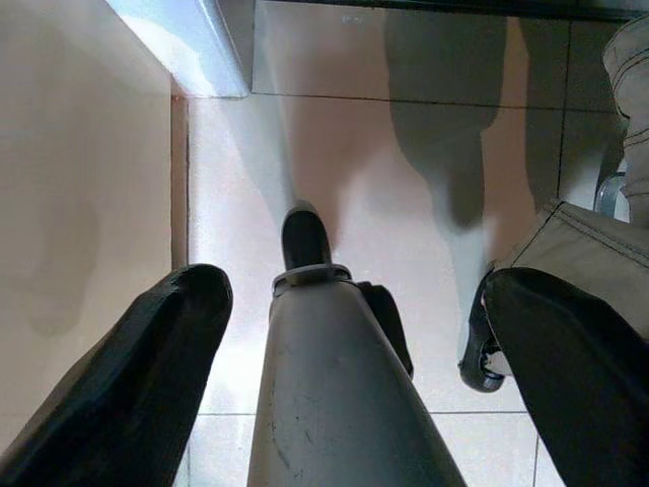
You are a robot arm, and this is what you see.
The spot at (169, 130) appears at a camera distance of 555 mm.
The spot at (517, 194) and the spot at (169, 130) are 506 mm apart.
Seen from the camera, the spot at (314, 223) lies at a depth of 588 mm.
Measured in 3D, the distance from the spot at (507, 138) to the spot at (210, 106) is 428 mm.
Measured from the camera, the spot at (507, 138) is 603 mm away.
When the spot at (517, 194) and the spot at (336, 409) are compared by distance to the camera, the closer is the spot at (336, 409).
